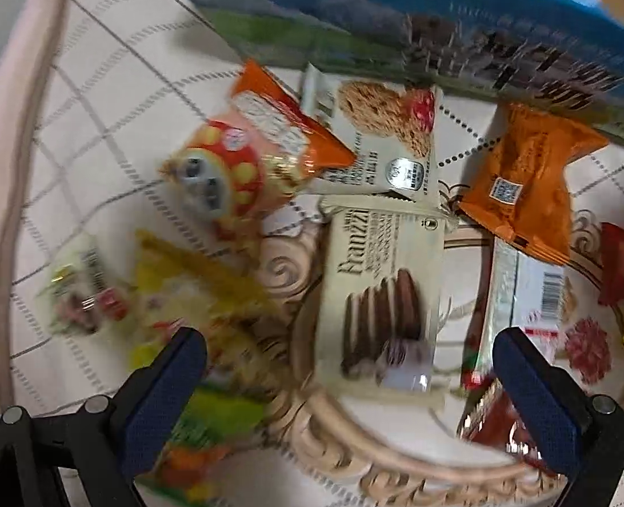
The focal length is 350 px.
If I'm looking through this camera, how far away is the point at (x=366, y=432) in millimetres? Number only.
164
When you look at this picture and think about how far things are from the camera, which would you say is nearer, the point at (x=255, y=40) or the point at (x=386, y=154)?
point at (x=255, y=40)
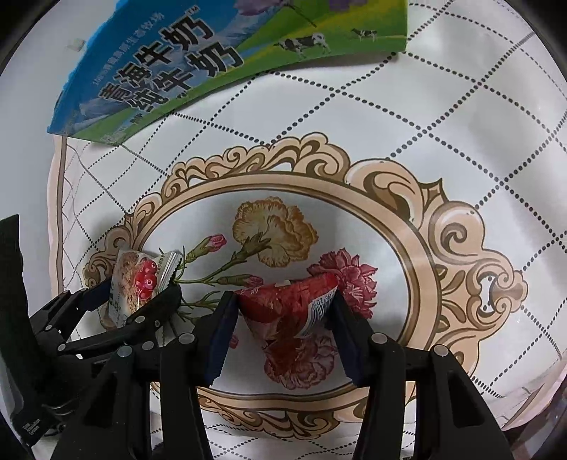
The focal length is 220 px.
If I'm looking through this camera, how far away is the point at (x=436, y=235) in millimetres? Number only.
100
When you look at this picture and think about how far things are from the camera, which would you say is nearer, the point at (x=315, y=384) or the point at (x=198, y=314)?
point at (x=315, y=384)
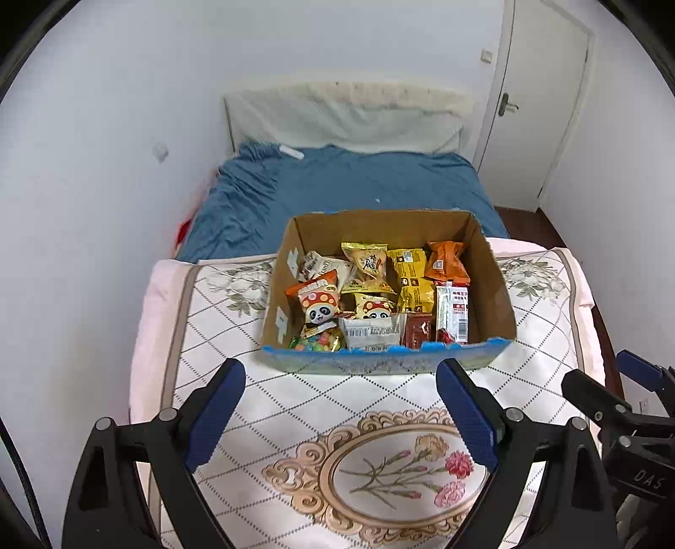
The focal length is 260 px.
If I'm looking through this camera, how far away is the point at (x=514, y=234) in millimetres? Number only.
1654
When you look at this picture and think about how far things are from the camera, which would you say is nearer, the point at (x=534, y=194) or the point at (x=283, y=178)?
point at (x=283, y=178)
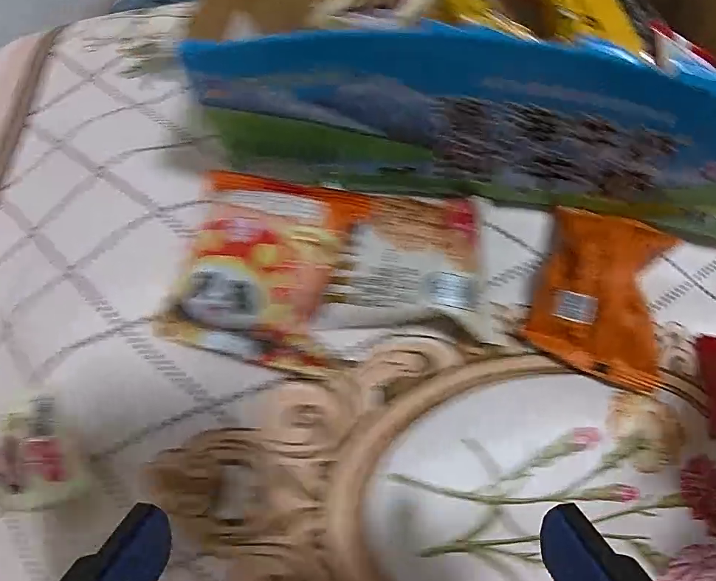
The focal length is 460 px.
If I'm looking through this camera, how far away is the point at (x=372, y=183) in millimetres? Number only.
227
